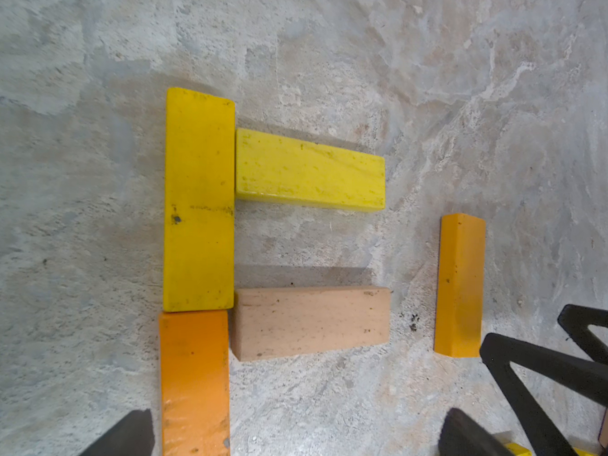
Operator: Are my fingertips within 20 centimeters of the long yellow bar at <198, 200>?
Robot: Yes
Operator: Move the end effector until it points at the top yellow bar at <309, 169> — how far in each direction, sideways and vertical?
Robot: Right by 0.7 centimeters, up by 5.2 centimeters
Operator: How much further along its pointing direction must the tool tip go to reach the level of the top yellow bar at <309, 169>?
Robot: Approx. 9.0 centimeters
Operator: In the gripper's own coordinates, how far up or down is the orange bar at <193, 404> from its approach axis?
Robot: Down by 2.4 centimeters
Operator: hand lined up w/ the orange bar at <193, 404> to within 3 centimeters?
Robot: No
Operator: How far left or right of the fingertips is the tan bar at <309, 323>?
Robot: Right by 0.7 centimeters
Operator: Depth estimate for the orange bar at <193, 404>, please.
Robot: Approx. 12.7 centimeters
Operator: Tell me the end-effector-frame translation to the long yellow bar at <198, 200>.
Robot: Left by 4.1 centimeters, up by 4.6 centimeters, forward by 6.1 centimeters
